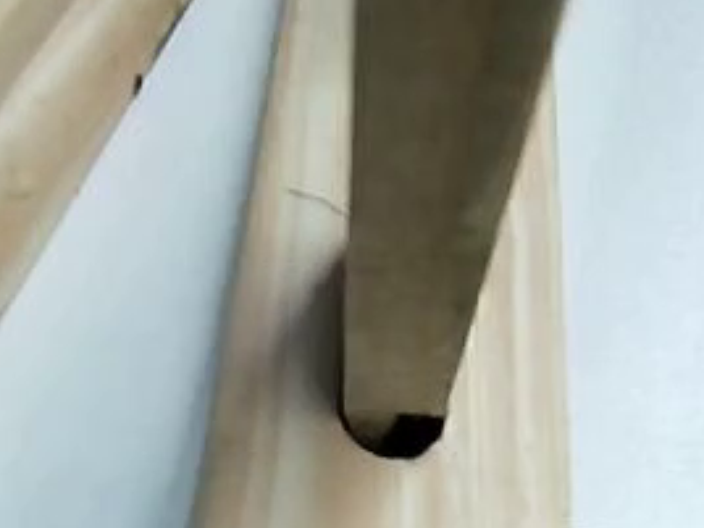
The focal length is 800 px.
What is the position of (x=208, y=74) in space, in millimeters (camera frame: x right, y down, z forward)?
(-27, -35, 172)

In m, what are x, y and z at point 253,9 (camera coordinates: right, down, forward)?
(-0.020, -0.050, 0.184)

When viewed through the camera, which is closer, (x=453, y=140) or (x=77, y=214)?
(x=453, y=140)

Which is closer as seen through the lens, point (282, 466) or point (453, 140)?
point (453, 140)

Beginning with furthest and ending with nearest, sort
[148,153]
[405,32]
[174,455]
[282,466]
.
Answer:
[148,153] > [174,455] > [282,466] > [405,32]

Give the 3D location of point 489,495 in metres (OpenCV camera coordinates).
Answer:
(0.015, 0.025, 0.083)

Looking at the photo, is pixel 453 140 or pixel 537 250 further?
pixel 537 250

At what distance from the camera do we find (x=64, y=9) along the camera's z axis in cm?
15.3

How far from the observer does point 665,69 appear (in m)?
0.166

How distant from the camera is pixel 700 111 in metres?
0.158

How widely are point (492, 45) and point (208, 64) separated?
132 millimetres

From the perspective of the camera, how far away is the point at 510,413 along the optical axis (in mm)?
90

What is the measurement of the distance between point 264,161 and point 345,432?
0.049 metres

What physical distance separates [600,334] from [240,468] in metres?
0.067

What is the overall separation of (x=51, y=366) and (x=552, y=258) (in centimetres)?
7.9

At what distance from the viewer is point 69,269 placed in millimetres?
142

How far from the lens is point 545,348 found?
0.324 feet

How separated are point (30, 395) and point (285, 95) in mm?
60

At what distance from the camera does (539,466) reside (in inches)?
3.41

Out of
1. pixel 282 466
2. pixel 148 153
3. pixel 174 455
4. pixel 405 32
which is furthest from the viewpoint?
pixel 148 153

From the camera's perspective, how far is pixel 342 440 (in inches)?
3.35

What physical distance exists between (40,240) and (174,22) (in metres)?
0.059

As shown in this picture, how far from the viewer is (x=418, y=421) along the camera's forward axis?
0.083 m
